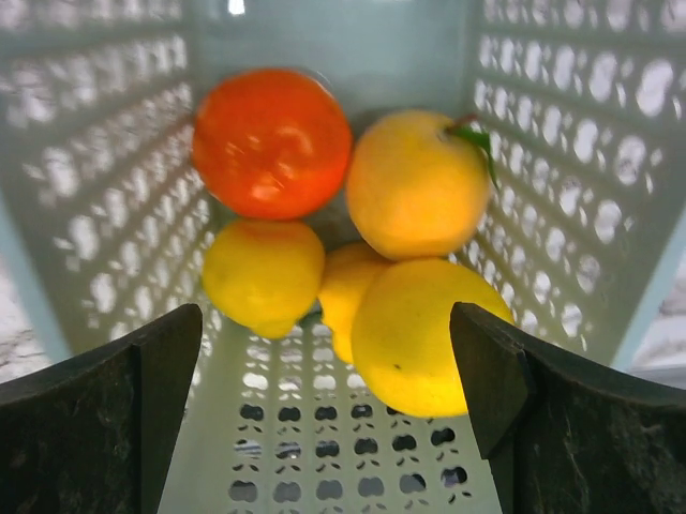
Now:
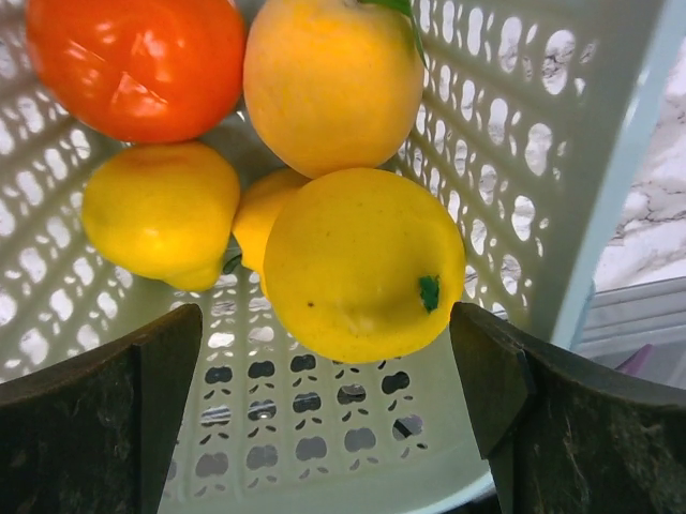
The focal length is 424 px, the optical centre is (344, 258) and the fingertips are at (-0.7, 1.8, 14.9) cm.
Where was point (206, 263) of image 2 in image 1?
[292, 318]
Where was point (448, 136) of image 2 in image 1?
[507, 242]
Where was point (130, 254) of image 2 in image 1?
[236, 305]
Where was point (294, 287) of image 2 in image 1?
[383, 353]
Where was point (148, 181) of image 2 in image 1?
[263, 249]
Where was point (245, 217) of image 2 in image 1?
[331, 285]
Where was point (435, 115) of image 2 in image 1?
[495, 221]
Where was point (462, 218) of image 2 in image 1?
[514, 306]
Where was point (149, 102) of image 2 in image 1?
[272, 188]
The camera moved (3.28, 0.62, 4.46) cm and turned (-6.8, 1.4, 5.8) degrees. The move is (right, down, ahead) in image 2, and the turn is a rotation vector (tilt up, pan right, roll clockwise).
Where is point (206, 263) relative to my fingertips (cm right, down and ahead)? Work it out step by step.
In image 1: (292, 318)
Lens distortion: small
Corrected for the turn = (292, 318) rotated by (6.8, -1.4, -5.8) degrees = (286, 273)
Shift in x = 286 − 206 = 80 px
Pixels from centre = 286 − 344 = -58 px
Depth = (focal length × move right − pixels from centre × move ahead) ÷ shift = (424 × 3.28 − (-58) × 4.46) ÷ 80 = (1390.72 − (-258.68)) ÷ 80 = 1649.4 ÷ 80 = 20.6 cm
Right of the camera = (x − centre x) × depth ÷ focal length = (206 − 344) × 20.6 ÷ 424 = -6.7 cm
Down from the camera = (y − centre y) × depth ÷ focal length = (263 − 258) × 20.6 ÷ 424 = 0.2 cm
Offset = (right, down, depth) − fingertips = (-6.7, 0.2, 20.6) − (-0.7, 1.8, 14.9) = (-6.0, -1.6, 5.7) cm
Would closing now pinch that exact spot? no
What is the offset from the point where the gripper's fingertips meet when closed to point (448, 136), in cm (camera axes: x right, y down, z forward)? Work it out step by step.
In image 1: (507, 242)
Lens distortion: small
Corrected for the turn = (507, 242) rotated by (6.8, -1.4, -5.8) degrees = (492, 176)
Shift in x = 492 − 448 = 44 px
Pixels from centre = 492 − 344 = 148 px
Depth = (focal length × move right − pixels from centre × move ahead) ÷ shift = (424 × 3.28 − 148 × 4.46) ÷ 44 = (1390.72 − 660.08) ÷ 44 = 730.64 ÷ 44 = 16.6 cm
Right of the camera = (x − centre x) × depth ÷ focal length = (448 − 344) × 16.6 ÷ 424 = 4.1 cm
Down from the camera = (y − centre y) × depth ÷ focal length = (136 − 258) × 16.6 ÷ 424 = -4.8 cm
Offset = (right, down, depth) − fingertips = (4.1, -4.8, 16.6) − (-0.7, 1.8, 14.9) = (4.8, -6.6, 1.7) cm
Would closing now pinch that exact spot? no
